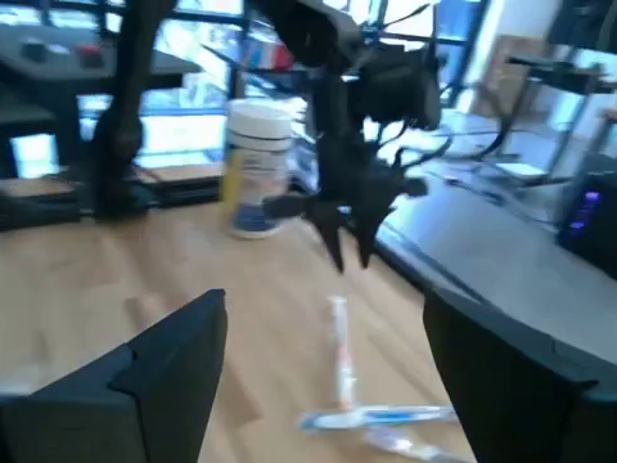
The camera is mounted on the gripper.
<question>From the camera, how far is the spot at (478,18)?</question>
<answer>4.80 m</answer>
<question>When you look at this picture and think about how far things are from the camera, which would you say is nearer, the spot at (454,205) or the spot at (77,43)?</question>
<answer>The spot at (77,43)</answer>
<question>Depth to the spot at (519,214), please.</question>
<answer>3.19 m</answer>
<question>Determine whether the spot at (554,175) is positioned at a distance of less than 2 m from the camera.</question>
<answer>No</answer>
